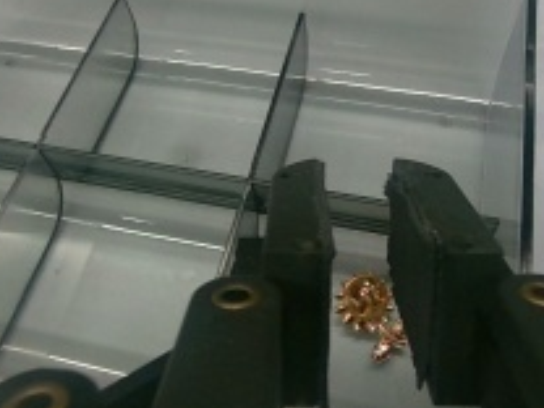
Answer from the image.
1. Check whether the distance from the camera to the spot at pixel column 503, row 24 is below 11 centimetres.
no
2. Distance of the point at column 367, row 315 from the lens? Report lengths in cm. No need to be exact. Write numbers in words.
fourteen centimetres
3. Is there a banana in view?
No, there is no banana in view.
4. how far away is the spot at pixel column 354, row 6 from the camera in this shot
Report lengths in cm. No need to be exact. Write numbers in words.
seventeen centimetres
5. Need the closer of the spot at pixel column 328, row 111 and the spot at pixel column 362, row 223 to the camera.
the spot at pixel column 362, row 223
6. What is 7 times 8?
56
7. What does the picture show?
Black gripper jaws are open over a clear compartment box with shiny copper-coloured metal pieces in one section.
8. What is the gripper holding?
Nothing, it seems; the jaws are open
